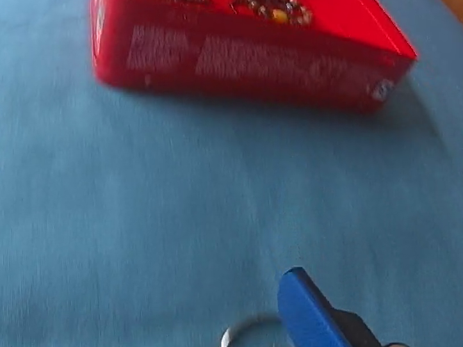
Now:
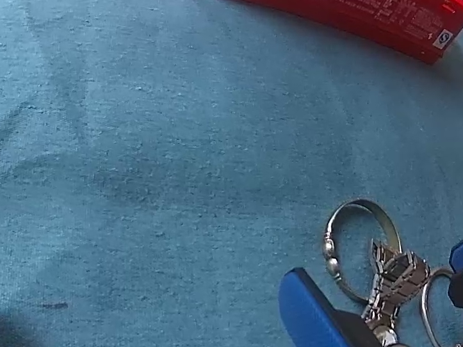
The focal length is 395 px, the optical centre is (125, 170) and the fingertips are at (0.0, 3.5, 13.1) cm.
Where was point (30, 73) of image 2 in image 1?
out of view
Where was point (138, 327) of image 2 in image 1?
out of view
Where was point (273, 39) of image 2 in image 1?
[181, 136]
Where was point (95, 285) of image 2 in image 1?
out of view
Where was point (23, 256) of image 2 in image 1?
out of view
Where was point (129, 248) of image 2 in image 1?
out of view
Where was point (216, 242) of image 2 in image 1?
out of view
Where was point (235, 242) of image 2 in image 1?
out of view
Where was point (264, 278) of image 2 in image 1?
out of view
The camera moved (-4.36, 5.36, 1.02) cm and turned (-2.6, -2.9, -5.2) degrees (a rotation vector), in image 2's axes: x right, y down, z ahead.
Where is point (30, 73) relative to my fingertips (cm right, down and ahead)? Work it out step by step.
Match in image 1: out of view, so can't triangulate
Estimated depth ≈ 17.1 cm
Right of the camera ≈ -4.3 cm
Down from the camera ≈ -4.3 cm
From the fingertips = (right, down, depth) − fingertips = (-4.3, -4.3, 17.1) − (0.0, 3.5, 13.1) = (-4.3, -7.8, 4.0) cm
Between the fingers? no
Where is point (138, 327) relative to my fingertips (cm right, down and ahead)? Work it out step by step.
Match in image 1: out of view, so can't triangulate
Estimated depth ≈ 12.6 cm
Right of the camera ≈ 0.5 cm
Down from the camera ≈ 5.3 cm
From the fingertips = (right, down, depth) − fingertips = (0.5, 5.3, 12.6) − (0.0, 3.5, 13.1) = (0.5, 1.8, -0.5) cm
Between the fingers? maybe
